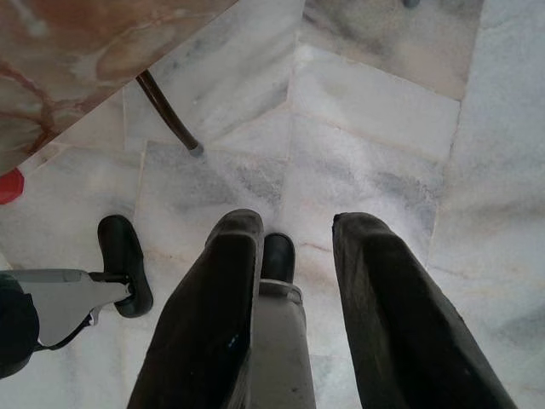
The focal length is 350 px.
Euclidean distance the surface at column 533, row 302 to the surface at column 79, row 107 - 0.80 m
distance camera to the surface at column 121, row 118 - 0.64 m
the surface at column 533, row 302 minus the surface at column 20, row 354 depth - 0.31 m
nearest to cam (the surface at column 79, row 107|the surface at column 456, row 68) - The surface at column 79, row 107
